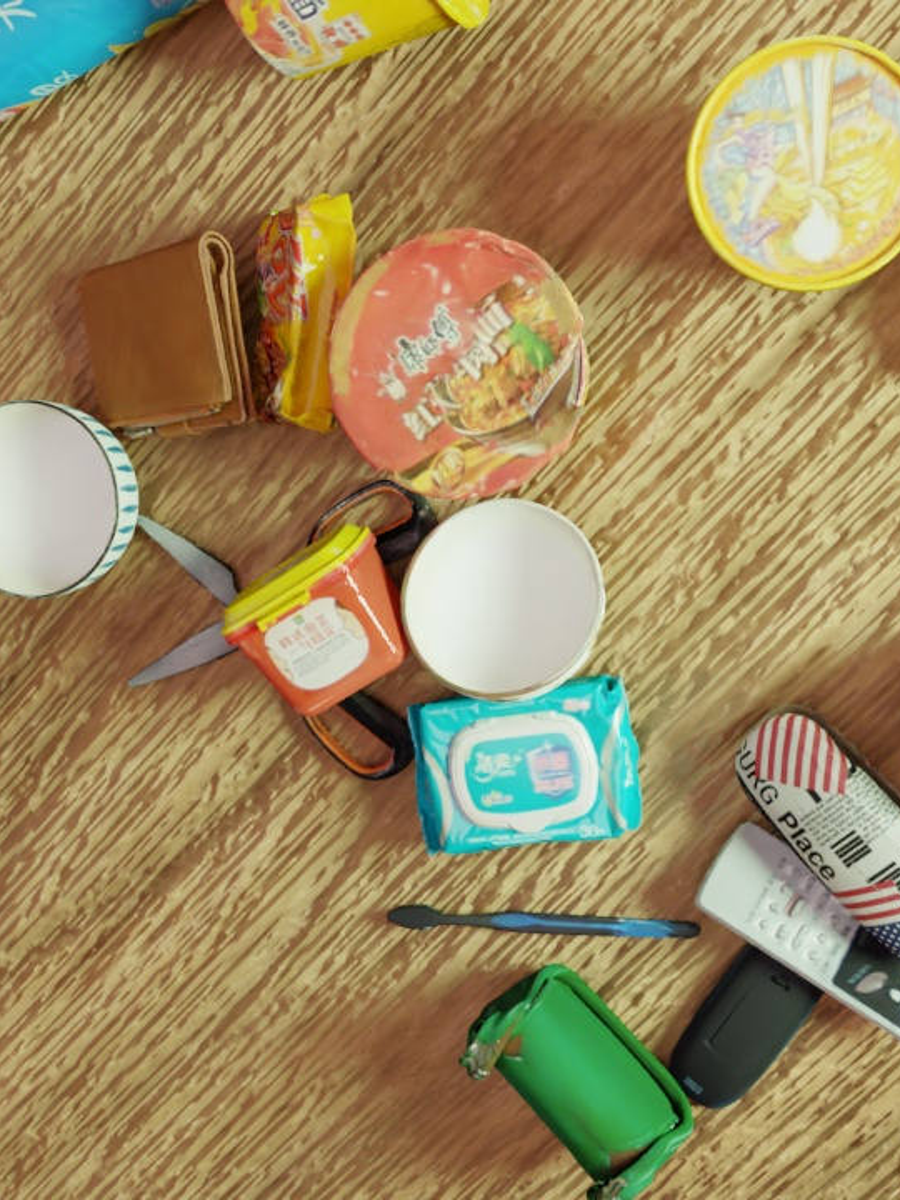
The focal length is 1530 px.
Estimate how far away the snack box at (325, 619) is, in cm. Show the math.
Endpoints: (224, 636), (375, 537)
Actual span ≈ 10.2 cm
Apparent span = √((375 - 224)² + (636 - 537)²) = 181 px
Distance = focal length × actual span / apparent span = 1530 × 10.2 / 181 = 86.2 cm
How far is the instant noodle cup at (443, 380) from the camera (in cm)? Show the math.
Endpoints: (458, 228), (458, 501)
Actual span ≈ 14.9 cm
Apparent span = 501 - 228 = 273 px
Distance = focal length × actual span / apparent span = 1530 × 14.9 / 273 = 83.5 cm
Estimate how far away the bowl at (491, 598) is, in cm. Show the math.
Endpoints: (401, 598), (607, 600)
Actual span ≈ 11.6 cm
Apparent span = √((607 - 401)² + (600 - 598)²) = 206 px
Distance = focal length × actual span / apparent span = 1530 × 11.6 / 206 = 86.2 cm
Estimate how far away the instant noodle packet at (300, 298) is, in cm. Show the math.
Endpoints: (321, 194), (321, 432)
Actual span ≈ 13.4 cm
Apparent span = 432 - 194 = 238 px
Distance = focal length × actual span / apparent span = 1530 × 13.4 / 238 = 86.1 cm
